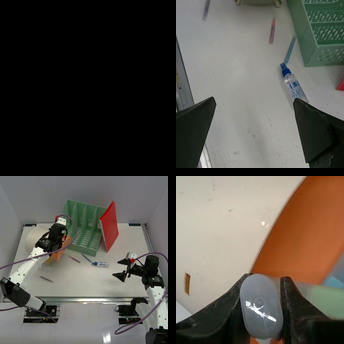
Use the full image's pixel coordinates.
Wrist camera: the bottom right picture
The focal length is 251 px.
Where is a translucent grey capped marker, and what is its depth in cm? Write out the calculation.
Position in the image: (259, 309)
Endpoints: (242, 312), (281, 306)
Span in pixels = sqrt((281 - 242)**2 + (312 - 306)**2) = 39 px
Real span ~ 1.6 cm
Distance from the camera = focal length * real span / span in pixels = 251 * 1.6 / 39 = 10.3 cm
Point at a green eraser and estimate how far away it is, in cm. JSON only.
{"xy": [336, 300], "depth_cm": 18.1}
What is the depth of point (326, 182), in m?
0.233
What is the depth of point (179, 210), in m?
0.210
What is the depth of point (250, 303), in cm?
10.2
